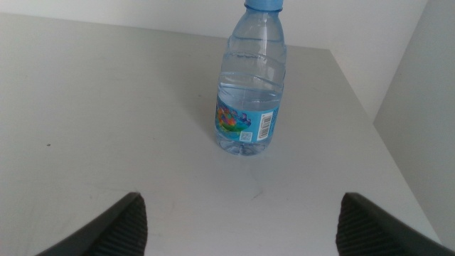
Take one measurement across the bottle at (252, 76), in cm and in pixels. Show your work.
Physical size: about 5.9 cm
Endpoints: (220, 73), (282, 80)
Apparent size = sqrt((282 - 220)^2 + (80 - 73)^2) = 62 px
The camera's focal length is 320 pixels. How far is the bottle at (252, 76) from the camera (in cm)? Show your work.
Depth = focal length * physical size / apparent size = 320 * 5.9 / 62 = 30.5 cm
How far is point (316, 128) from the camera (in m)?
0.40
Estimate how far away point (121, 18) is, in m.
0.60
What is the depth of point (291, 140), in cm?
37.6
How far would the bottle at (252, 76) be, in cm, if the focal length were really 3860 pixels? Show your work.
Depth = focal length * physical size / apparent size = 3860 * 5.9 / 62 = 367.3 cm
